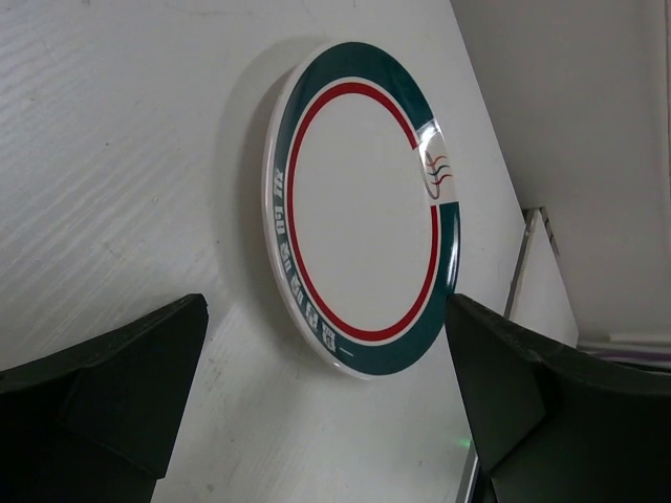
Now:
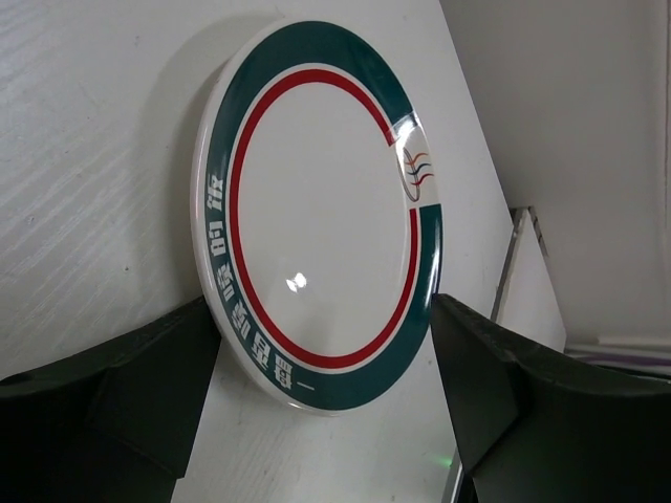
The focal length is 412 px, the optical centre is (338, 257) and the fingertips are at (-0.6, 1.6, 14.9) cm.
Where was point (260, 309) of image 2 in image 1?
[310, 284]
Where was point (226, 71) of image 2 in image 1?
[288, 85]
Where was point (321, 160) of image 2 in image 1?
[357, 160]
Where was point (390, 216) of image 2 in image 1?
[413, 212]
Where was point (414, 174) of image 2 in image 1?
[434, 174]
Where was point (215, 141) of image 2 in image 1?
[279, 141]
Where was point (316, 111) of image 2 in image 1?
[352, 118]
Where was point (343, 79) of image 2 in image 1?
[374, 90]
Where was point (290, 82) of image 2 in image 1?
[333, 93]
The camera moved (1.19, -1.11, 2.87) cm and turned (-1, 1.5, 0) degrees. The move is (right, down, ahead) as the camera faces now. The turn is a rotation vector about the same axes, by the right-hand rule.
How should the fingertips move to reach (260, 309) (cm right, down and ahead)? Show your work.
In image 1: (310, 284)
Lens distortion: small
Without the rotation = (310, 284) rotated by (1, -1.5, 0) degrees = (299, 277)
Disparity in x = 299 - 260 = 39 px
Pixels from centre = 299 - 338 = -39 px
Depth = (focal length * move right - pixels from centre * move ahead) / disparity = (412 * 1.19 - (-39) * 2.87) / 39 = (490.28 - (-111.93)) / 39 = 602.21 / 39 = 15.4 cm
Right of the camera = (x - centre x) * depth / focal length = (260 - 338) * 15.4 / 412 = -2.9 cm
Down from the camera = (y - centre y) * depth / focal length = (309 - 257) * 15.4 / 412 = 1.9 cm
From the fingertips = (right, down, depth) - fingertips = (-2.9, 1.9, 15.4) - (-0.6, 1.6, 14.9) = (-2.3, 0.3, 0.5) cm
Is that point where the fingertips would close? maybe
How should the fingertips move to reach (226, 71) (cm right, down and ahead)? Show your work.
In image 1: (288, 85)
Lens distortion: small
Without the rotation = (288, 85) rotated by (1, -1.5, 0) degrees = (277, 76)
Disparity in x = 277 - 226 = 51 px
Pixels from centre = 277 - 338 = -61 px
Depth = (focal length * move right - pixels from centre * move ahead) / disparity = (412 * 1.19 - (-61) * 2.87) / 51 = (490.28 - (-175.07)) / 51 = 665.35 / 51 = 13.0 cm
Right of the camera = (x - centre x) * depth / focal length = (226 - 338) * 13.0 / 412 = -3.5 cm
Down from the camera = (y - centre y) * depth / focal length = (71 - 257) * 13.0 / 412 = -5.9 cm
From the fingertips = (right, down, depth) - fingertips = (-3.5, -5.9, 13.0) - (-0.6, 1.6, 14.9) = (-2.9, -7.5, -1.9) cm
Is that point where the fingertips would close? no
